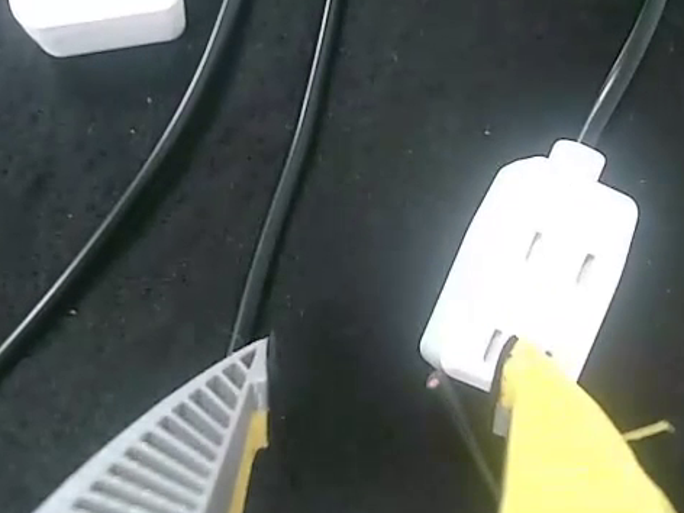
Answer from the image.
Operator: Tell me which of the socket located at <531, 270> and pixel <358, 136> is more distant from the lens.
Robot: pixel <358, 136>
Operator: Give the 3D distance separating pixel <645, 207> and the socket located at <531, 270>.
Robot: 0.051m
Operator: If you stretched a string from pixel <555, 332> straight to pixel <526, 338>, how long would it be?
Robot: 0.006m
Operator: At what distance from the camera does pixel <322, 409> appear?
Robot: 0.149m
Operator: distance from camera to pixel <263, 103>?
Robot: 0.149m
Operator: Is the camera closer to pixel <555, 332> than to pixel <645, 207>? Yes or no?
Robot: yes
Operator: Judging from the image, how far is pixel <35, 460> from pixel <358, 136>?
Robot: 0.100m
